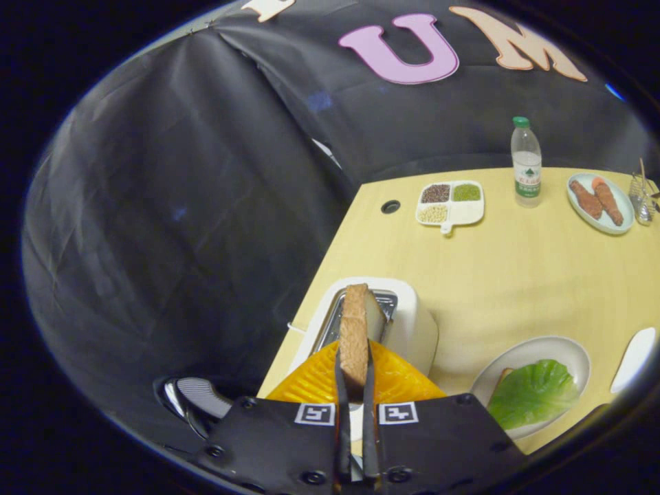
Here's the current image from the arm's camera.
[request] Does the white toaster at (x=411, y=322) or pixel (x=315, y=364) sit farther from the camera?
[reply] white toaster at (x=411, y=322)
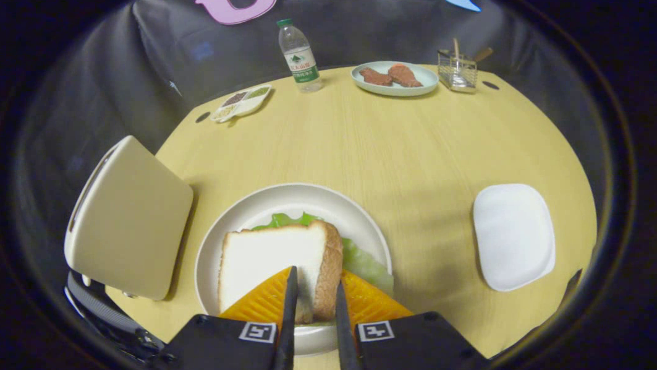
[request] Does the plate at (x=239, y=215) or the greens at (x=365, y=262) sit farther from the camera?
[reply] plate
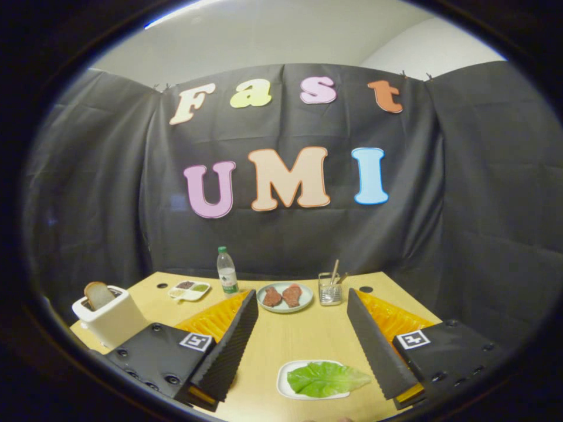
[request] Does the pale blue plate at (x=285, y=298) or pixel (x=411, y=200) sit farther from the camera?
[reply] pixel (x=411, y=200)
